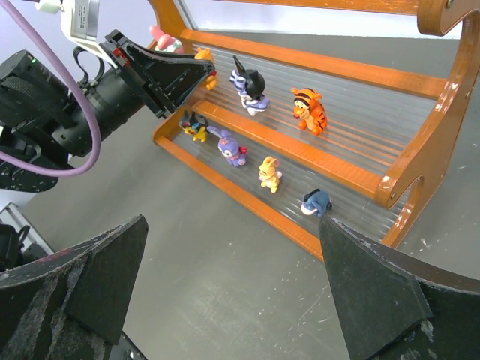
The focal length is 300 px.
[INFO] gap fingertips the purple toy at x=234, y=153: 33.6cm
[INFO] forward gripper travel left to the pink toy at x=167, y=44: 35.3cm
[INFO] the pink toy at x=167, y=44 left-right relation to gripper: Left
